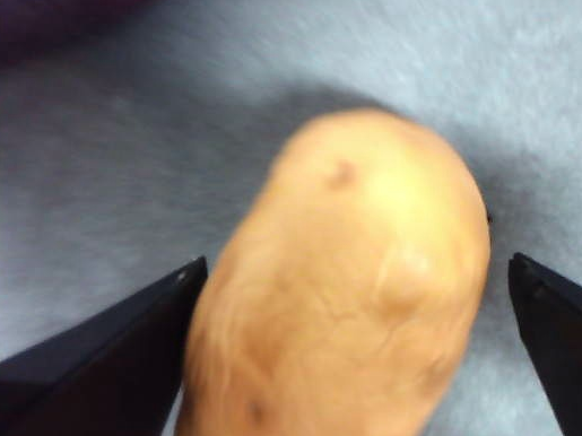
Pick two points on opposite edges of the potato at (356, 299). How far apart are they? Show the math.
Actual size ≈ 5.4 cm
Endpoints: (219, 255), (468, 335)
Size in pixels = √((468 - 219)² + (335 - 255)²) = 262 px
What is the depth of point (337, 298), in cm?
9.4
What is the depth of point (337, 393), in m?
0.091
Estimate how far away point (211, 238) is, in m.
0.159
